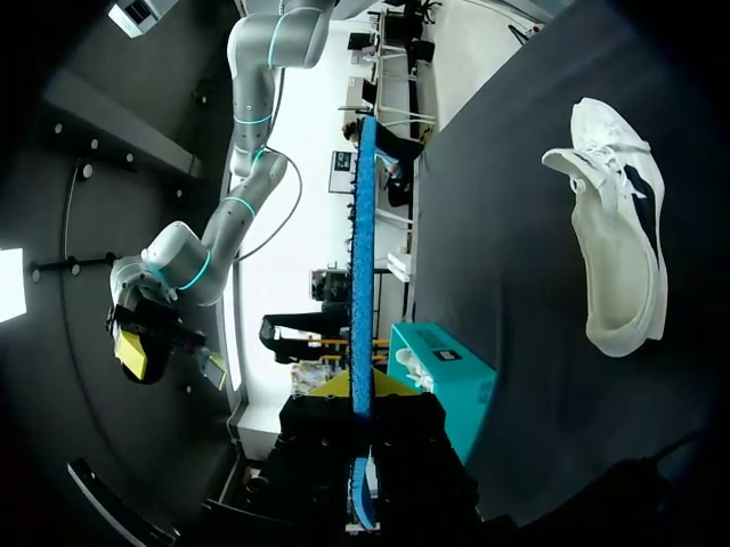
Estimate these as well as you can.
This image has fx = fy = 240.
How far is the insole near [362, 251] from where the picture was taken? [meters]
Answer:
0.060m
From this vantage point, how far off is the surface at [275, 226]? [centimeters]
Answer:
310.7cm
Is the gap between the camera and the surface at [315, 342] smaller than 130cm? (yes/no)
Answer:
No
